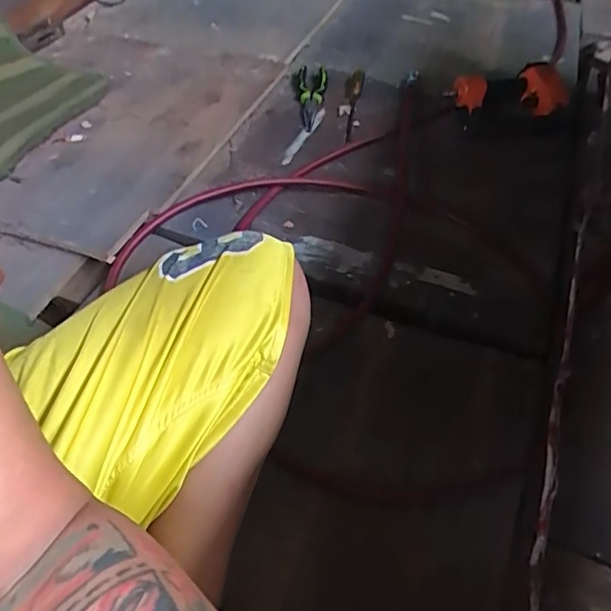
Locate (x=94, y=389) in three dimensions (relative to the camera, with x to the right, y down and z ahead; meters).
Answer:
(-0.168, 0.067, 0.453)

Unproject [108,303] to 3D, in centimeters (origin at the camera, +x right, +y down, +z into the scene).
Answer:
(-17.4, -0.2, 50.2)

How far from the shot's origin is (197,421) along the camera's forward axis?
0.468m

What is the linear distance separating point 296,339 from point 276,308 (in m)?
0.055

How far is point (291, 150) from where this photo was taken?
97.3 centimetres

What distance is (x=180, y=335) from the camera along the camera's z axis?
47.7cm

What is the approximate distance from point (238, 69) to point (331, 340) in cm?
74.9

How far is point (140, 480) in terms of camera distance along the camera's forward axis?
1.483ft

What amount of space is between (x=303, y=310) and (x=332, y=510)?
19.9cm

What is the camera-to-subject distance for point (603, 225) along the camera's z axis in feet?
2.708

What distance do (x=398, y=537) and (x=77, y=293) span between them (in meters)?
0.522

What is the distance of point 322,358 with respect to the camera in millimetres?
723

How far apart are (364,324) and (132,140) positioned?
506 millimetres

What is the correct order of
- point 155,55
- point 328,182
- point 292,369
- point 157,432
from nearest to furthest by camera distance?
point 157,432, point 292,369, point 328,182, point 155,55

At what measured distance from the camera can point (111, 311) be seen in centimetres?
49.6

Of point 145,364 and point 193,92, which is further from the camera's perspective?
point 193,92

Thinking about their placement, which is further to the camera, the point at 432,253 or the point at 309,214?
the point at 432,253

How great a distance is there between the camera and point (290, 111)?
3.529ft

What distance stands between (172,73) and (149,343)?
0.791 metres

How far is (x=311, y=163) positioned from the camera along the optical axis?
946mm

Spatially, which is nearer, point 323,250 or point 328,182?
point 323,250

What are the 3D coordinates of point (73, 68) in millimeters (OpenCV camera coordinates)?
(-473, -482, 1158)

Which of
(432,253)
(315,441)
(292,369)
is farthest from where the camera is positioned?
(432,253)
